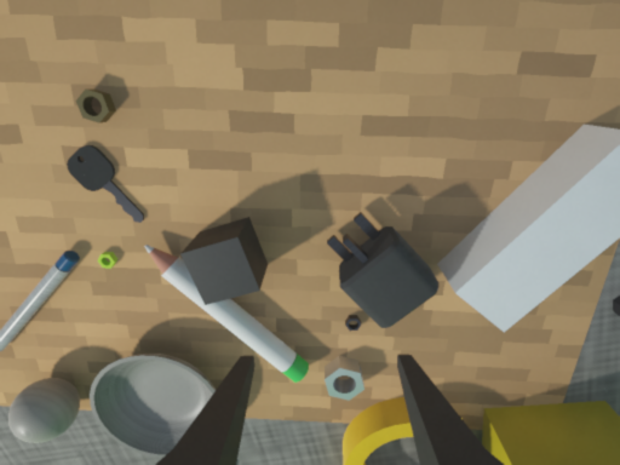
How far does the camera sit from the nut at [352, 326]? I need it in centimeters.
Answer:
26.4 cm
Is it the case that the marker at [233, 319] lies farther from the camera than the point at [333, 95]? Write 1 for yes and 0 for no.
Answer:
1
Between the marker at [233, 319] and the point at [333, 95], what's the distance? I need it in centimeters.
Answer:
15.3 cm
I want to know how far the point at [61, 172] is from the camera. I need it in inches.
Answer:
9.2 in
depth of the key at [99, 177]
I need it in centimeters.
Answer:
23.1 cm
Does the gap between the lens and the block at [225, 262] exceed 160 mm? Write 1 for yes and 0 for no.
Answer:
1
